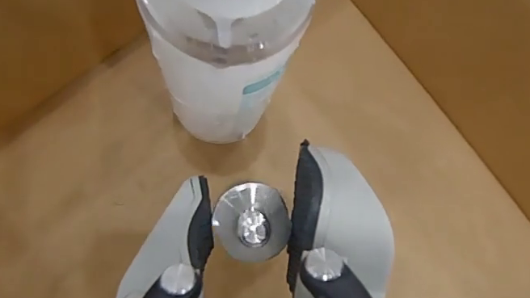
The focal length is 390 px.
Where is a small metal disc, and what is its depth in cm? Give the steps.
Location: (252, 219)
Edges: (237, 185), (266, 259)
Size in the image = √((266 - 237)² + (259 - 185)²) = 79 px
Physical size ≈ 2.5 cm
Depth = focal length · physical size / size in the image = 390 · 2.5 / 79 = 12.3 cm
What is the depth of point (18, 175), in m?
0.161
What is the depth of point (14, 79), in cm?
14.0
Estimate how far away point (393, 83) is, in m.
0.181
